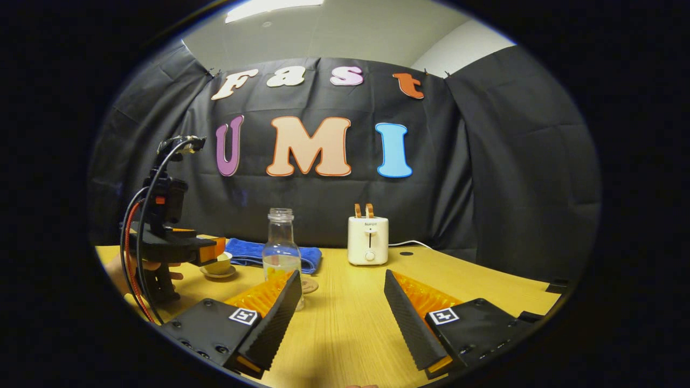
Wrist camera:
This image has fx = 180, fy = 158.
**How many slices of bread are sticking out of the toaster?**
Two slices of bread are sticking out of the toaster.

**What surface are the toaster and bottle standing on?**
A light wooden table

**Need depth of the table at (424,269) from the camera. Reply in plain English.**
It's roughly 43.7 cm from the lens.

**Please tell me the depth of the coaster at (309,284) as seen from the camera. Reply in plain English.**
Roughly 34.5 cm.

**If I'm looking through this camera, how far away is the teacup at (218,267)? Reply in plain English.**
Approximately 26.7 cm.

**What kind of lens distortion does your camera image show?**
Fisheye, with dark rounded edges

